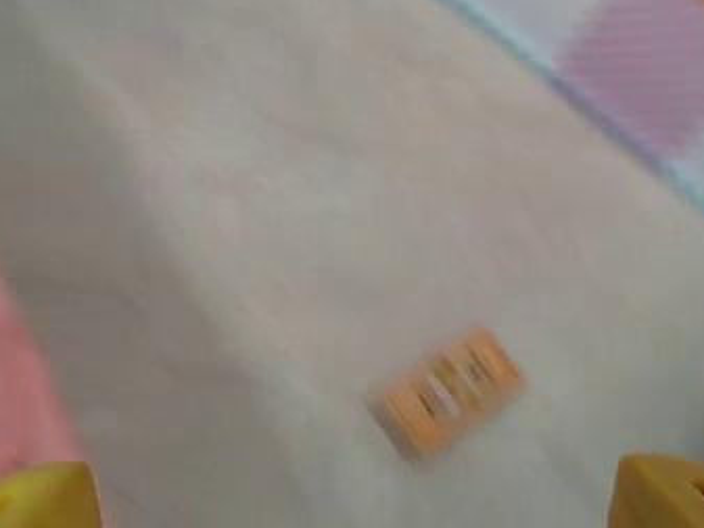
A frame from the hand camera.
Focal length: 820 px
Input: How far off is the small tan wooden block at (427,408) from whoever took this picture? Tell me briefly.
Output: 32 centimeters from the camera.
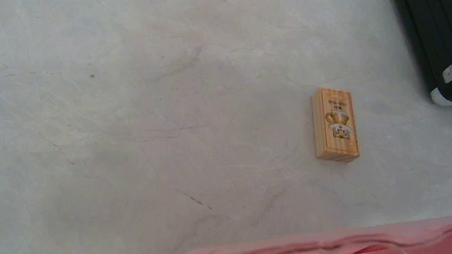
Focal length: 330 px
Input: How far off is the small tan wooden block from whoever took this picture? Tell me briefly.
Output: 26 centimeters from the camera.
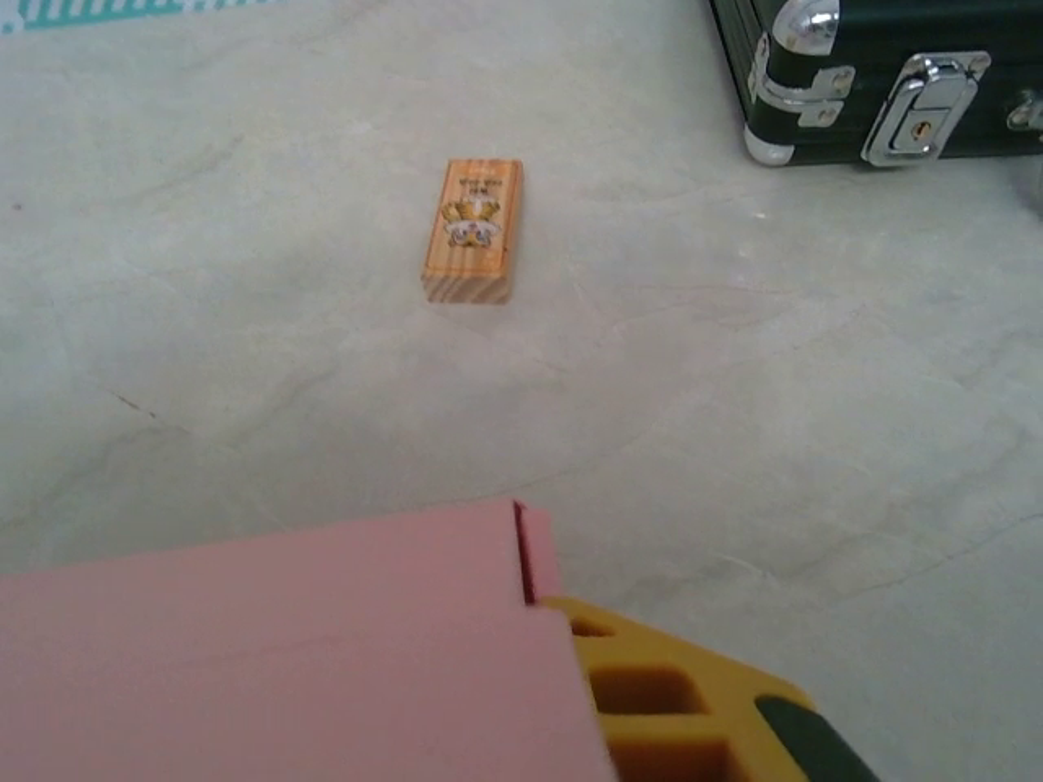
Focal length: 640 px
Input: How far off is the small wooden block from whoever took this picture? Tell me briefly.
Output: 22 centimeters from the camera.
